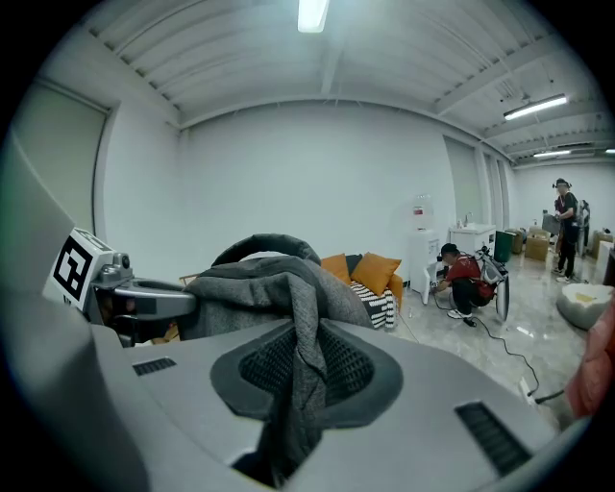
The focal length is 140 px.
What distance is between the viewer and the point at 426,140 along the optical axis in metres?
1.94

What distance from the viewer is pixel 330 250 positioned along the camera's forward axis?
6.847 ft

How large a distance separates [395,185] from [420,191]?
21.16 inches

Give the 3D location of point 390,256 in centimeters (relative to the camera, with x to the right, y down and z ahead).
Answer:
(132.5, 13.2, 214.2)

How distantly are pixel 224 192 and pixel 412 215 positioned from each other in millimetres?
2898

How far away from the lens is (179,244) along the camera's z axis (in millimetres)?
1696

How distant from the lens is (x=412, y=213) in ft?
6.65

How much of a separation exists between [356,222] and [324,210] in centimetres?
49.7

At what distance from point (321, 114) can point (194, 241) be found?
2.78m

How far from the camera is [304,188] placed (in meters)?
1.96

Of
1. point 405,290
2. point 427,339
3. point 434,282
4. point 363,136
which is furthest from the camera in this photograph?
point 405,290

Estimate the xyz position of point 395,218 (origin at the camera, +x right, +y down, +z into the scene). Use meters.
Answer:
(1.387, -0.461, 2.077)

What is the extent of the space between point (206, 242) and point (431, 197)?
3.84 m

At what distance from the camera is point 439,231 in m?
2.14

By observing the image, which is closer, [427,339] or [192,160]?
[427,339]

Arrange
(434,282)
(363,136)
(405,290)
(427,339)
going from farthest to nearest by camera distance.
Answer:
(405,290) → (363,136) → (434,282) → (427,339)

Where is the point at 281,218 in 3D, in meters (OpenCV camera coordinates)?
(-0.367, -0.407, 1.992)

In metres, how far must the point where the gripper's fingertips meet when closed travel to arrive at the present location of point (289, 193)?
2.03

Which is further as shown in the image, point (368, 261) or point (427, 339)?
point (368, 261)

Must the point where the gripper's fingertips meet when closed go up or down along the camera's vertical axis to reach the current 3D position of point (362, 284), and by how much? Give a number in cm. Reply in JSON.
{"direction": "down", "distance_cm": 40.4}

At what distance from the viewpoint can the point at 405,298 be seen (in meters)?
1.92

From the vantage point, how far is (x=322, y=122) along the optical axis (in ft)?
6.00

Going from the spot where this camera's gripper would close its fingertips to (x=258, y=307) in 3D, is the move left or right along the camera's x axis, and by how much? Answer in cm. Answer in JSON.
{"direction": "left", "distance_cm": 3.4}

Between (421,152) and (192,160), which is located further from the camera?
(421,152)

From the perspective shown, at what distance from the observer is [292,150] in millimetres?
1870

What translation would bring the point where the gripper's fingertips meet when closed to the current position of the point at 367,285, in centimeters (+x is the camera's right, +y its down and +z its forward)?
(70.6, 39.1, 149.3)

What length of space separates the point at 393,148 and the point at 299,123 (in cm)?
156.7
